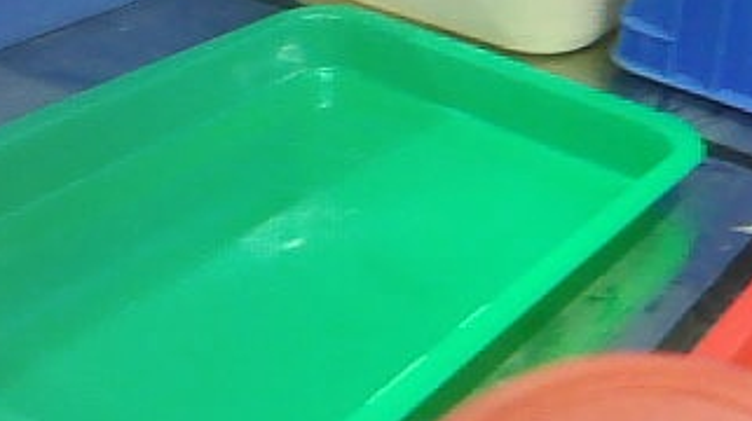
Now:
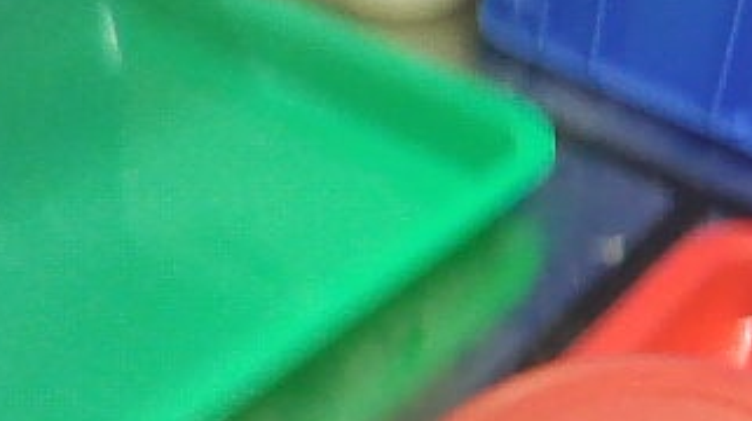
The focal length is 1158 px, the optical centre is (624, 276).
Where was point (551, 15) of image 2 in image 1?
[680, 45]
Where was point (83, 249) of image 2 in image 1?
[345, 236]
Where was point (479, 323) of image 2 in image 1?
[656, 279]
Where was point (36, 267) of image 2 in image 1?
[314, 250]
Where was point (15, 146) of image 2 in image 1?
[275, 165]
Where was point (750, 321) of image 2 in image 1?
out of view
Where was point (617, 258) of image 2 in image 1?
out of view
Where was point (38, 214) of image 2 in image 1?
[306, 212]
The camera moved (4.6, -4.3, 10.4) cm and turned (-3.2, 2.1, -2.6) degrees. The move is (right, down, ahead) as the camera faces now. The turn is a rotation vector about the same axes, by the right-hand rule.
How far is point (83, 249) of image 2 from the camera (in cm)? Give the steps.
In image 1: (345, 236)
Lens distortion: small
Corrected for the turn = (345, 236) rotated by (3.2, -2.1, 2.6) degrees = (302, 157)
Parallax in x = 302 - 83 = 219 px
Pixels from centre = 302 - 624 = -322 px
Depth = (focal length * move right - pixels from centre * move ahead) / parallax = (1158 * 4.6 - (-322) * 10.4) / 219 = (5326.8 - (-3348.8)) / 219 = 8675.6 / 219 = 39.6 cm
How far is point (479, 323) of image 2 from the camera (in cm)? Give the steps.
In image 1: (656, 279)
Lens distortion: small
Corrected for the turn = (656, 279) rotated by (3.2, -2.1, 2.6) degrees = (615, 215)
Parallax in x = 615 - 479 = 136 px
Pixels from centre = 615 - 624 = -9 px
Depth = (focal length * move right - pixels from centre * move ahead) / parallax = (1158 * 4.6 - (-9) * 10.4) / 136 = (5326.8 - (-93.6)) / 136 = 5420.4 / 136 = 39.9 cm
